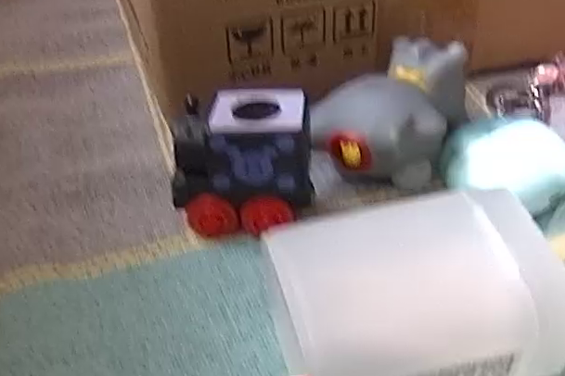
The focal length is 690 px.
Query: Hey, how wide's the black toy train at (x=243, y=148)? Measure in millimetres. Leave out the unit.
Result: 49
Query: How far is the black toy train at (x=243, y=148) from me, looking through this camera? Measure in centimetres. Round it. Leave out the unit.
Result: 24
